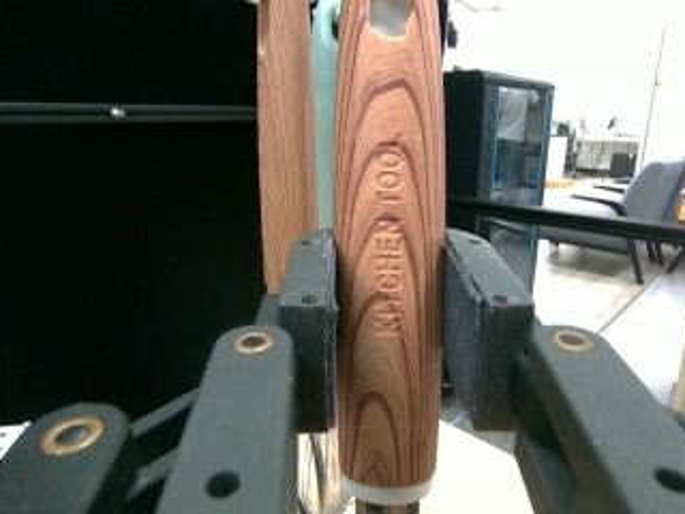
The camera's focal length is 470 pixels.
Q: What's the distance between the spot at [630, 35] and the spot at [653, 108] (feet)? A rough figure will do. Use a full sentence.
A: The spot at [630, 35] and the spot at [653, 108] sit about 2 feet from each other.
Q: what is distance of the spot at [69, 73] to the camera
(Unit: feet) A rough figure will do. Use a full sentence.
A: The range from the camera to the spot at [69, 73] is 3 feet.
Q: how much further is the spot at [589, 135] than the spot at [174, 268] from the cam
(Unit: feet) A rough figure will do. Use a full sentence.
A: The camera's distance to the spot at [589, 135] is greater than its distance to the spot at [174, 268] by 10 feet.
Q: Find the depth of the spot at [623, 133]. (Unit: feet) A rough figure will do. Use a full sentence.
A: From the viewpoint of this photo, the spot at [623, 133] is 13 feet away.
Q: Which lies at a shorter distance from the camera: the spot at [630, 35] or the spot at [283, 150]? Use a full sentence.
A: Between the spot at [630, 35] and the spot at [283, 150], the lens is nearest to the spot at [283, 150].
Q: Camera distance of the spot at [653, 108] (feet)? A rough figure will do. Use a full sentence.
A: The image puts the spot at [653, 108] at a depth of 12 feet.
Q: Give an estimate of the distance between the spot at [623, 133] and the spot at [589, 135]. (Unit: feet) A rough figure will do. Use a full sentence.
A: The distance from the spot at [623, 133] to the spot at [589, 135] is 1 foot.
